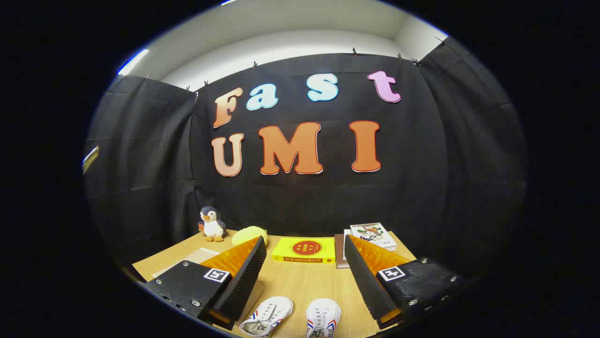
Prompt: Distance between the table at [304, 281] and the penguin plush at [212, 224] please
A rough figure will do. Spell it out.
Response: fifty-five centimetres

Prompt: Work out how far the yellow book at [304, 249] is from the camera's viewpoint. A rough figure will do. Spell it out.
Response: fifty-six centimetres

Prompt: Along the viewing direction, how far away is the penguin plush at [212, 224]? A rough figure will do. Spell it out.
Response: sixty-five centimetres

Prompt: I want to know how far the surface at [326, 197] is from the camera. A rough figure will do. Spell it out.
Response: eighty-one centimetres

Prompt: Tell me the distance between the camera and the table at [304, 281]. A rough figure will do. Spell it out.
Response: thirty-nine centimetres

